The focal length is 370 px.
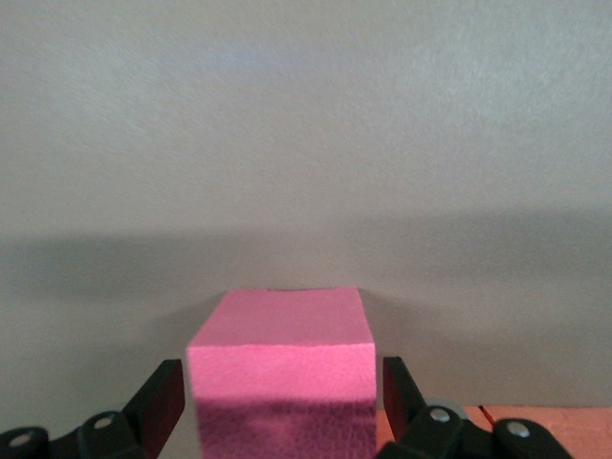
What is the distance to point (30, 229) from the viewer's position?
177 millimetres

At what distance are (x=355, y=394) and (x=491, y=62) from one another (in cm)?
14.5

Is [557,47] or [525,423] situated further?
[557,47]

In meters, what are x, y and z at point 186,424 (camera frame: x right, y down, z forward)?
(-0.064, 0.101, 0.192)

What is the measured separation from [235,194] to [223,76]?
0.171 feet

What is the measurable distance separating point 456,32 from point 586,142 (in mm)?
74

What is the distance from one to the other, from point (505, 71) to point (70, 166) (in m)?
0.200

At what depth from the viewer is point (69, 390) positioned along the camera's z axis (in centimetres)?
19.2

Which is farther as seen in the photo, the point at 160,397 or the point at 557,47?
the point at 557,47

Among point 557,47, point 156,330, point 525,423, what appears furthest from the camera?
point 156,330

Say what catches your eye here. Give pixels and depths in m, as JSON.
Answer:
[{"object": "red block", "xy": [279, 368], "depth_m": 0.122}]

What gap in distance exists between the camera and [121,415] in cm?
11.0

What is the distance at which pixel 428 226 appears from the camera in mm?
169

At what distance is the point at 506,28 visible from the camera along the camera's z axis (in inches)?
6.06

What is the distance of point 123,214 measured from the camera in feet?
0.572

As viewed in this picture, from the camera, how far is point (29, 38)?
0.162 metres

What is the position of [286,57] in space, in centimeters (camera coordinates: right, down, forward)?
(-1.0, -7.5, 15.9)

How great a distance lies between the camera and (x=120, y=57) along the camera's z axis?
16.2cm
